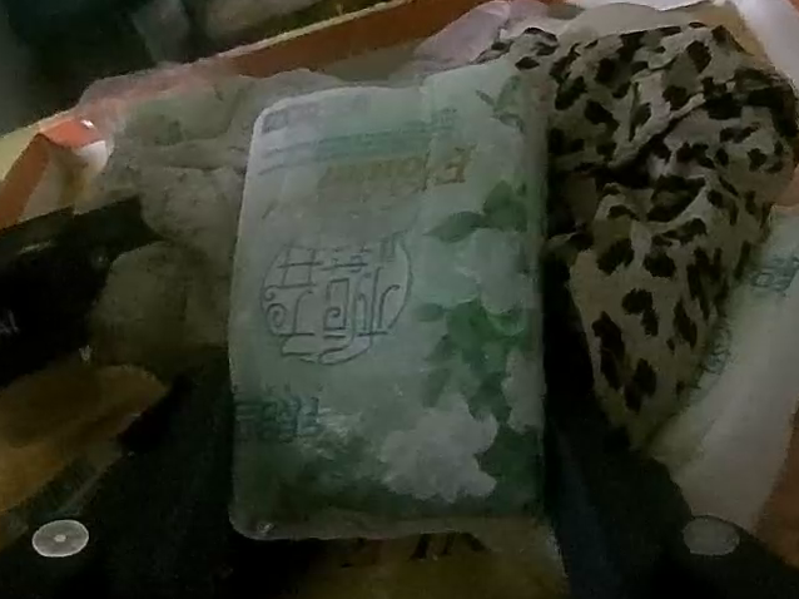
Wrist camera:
After a pan to centre the leopard cloth near (674, 183) that stops halfway, on which side of centre does the leopard cloth near (674, 183) remain, left or right?
(A) right
(B) left
-> A
If the camera turned toward the leopard cloth near (674, 183) and badly overshot, from which edge of the view would the leopard cloth near (674, 183) leave, left or right?
(A) right
(B) left
-> B
